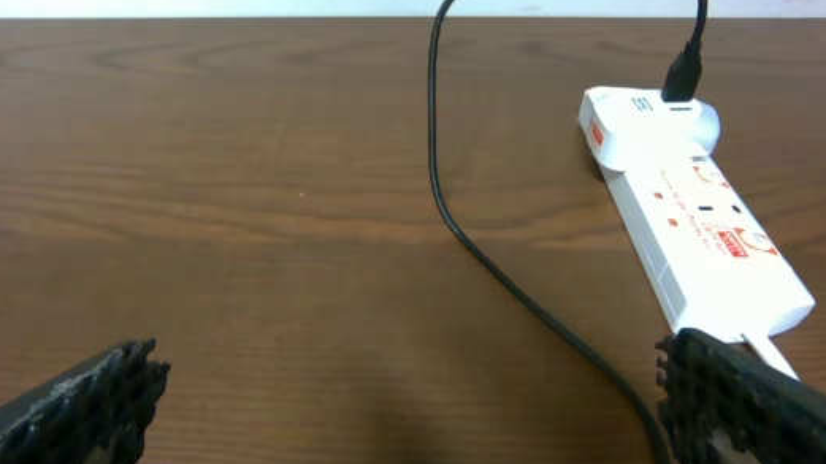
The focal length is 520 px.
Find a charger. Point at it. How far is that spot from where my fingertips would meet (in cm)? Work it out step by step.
Where the fingertips would meet: at (395, 385), depth ≈ 9.5 cm
Charger: at (730, 292), depth ≈ 23.4 cm
Ahead = object depth - fingertip depth = 23.4 - 9.5 = 13.9 cm
Right of the fingertips ≈ 15.3 cm
Down from the fingertips ≈ 0.9 cm
Straight-line distance = sqrt(ahead^2 + right^2 + down^2) = sqrt(13.9^2 + 15.3^2 + 0.9^2) = 20.7 cm
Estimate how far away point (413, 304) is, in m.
0.265
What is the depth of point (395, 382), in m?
0.232
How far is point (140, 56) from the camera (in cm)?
50.1
